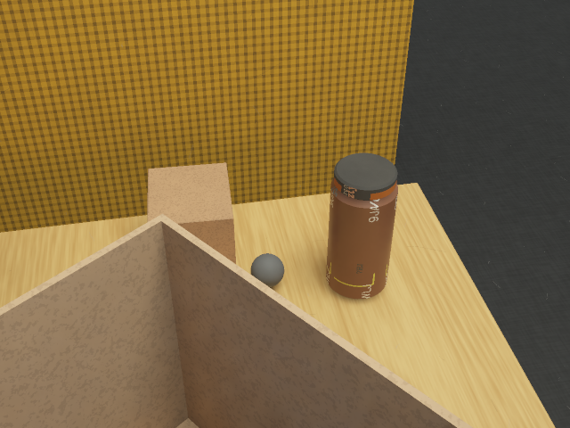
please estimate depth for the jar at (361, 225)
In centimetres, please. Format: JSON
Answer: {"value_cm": 66.4}
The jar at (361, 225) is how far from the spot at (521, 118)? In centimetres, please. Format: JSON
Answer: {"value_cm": 168.0}
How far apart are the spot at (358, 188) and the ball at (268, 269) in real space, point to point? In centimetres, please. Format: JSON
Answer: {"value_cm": 13.7}
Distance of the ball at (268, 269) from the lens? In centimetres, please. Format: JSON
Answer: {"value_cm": 72.2}
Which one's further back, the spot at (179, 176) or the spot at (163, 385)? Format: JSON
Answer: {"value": "spot at (179, 176)"}
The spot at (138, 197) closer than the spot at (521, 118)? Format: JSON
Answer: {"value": true}
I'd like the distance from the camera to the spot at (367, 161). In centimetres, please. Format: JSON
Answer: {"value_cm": 67.2}
